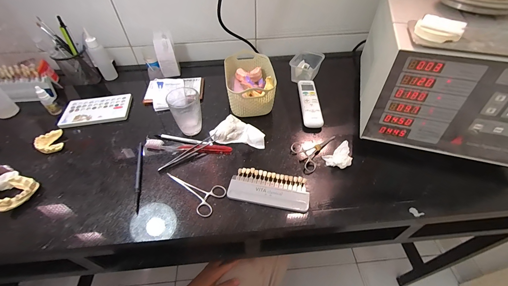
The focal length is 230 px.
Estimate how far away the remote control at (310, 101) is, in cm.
62.2
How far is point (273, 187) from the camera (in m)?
0.432
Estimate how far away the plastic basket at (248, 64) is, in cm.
59.4
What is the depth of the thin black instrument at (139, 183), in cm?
46.3
